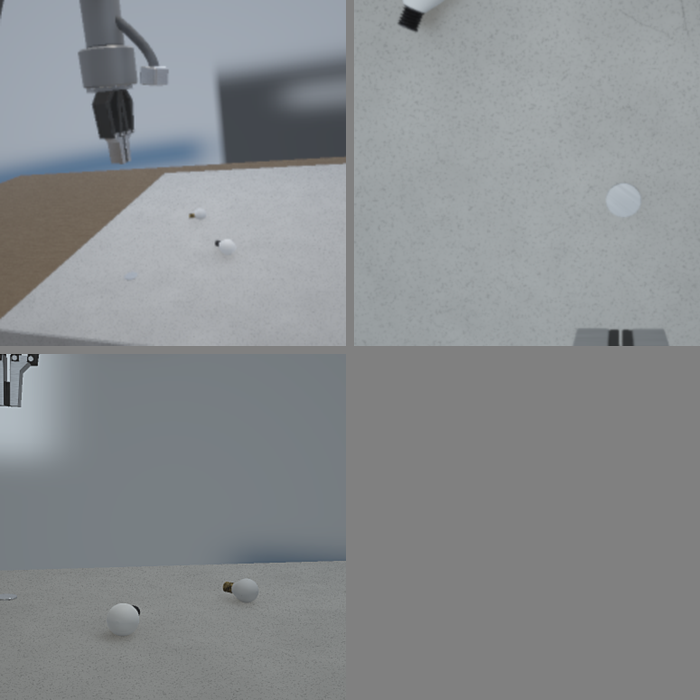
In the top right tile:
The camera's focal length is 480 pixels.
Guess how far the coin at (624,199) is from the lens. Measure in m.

0.305

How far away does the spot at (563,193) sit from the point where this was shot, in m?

0.314

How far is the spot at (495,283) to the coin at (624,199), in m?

0.106

